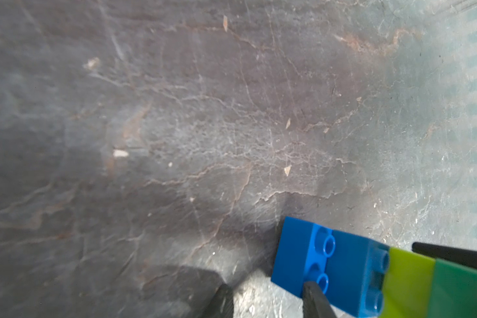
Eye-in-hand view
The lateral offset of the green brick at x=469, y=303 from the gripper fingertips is 0.067 metres right.
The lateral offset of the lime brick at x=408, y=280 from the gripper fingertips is 0.062 metres right.
